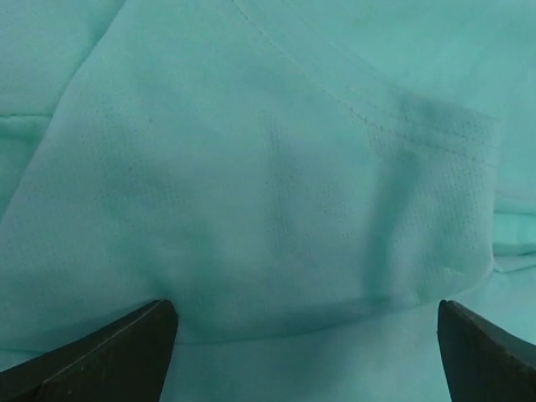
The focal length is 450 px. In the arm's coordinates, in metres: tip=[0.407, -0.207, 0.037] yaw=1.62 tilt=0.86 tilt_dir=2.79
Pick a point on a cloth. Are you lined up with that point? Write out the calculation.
Cloth: pixel (277, 144)
Going straight down, the gripper lands at: (290, 302)
Gap right in the image ≈ -0.005 m
Gap up in the image ≈ 0.054 m
Image right, in the arm's axes = (cos(yaw), sin(yaw)) = (cos(1.62), sin(1.62)) = (-0.049, 0.999)
Image up, in the arm's axes = (-sin(yaw), cos(yaw)) = (-0.999, -0.049)
Move = gap right · image right + gap up · image up = -0.005 · (-0.049, 0.999) + 0.054 · (-0.999, -0.049) = (-0.054, -0.008) m
Target = tip + move = (0.407, -0.207) + (-0.054, -0.008) = (0.353, -0.215) m
Distance to move = √((-0.054)² + (-0.008)²) = 0.055 m
Lined up (within 0.02 m)? 0.055 ≥ 0.02, so no
